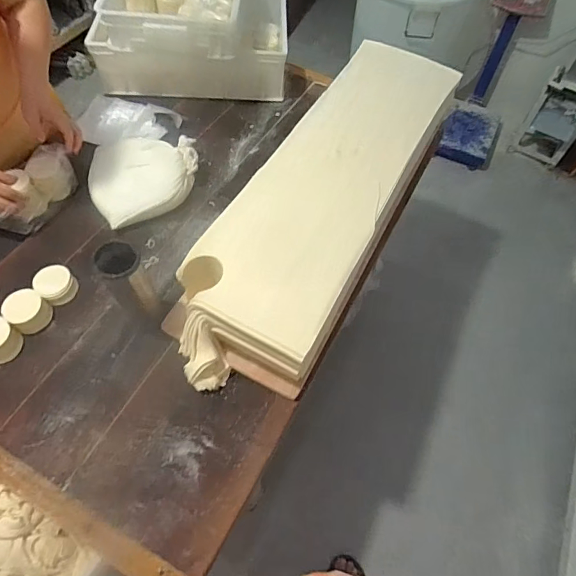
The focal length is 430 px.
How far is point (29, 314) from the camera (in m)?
0.800
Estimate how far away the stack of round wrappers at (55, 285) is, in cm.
86.2
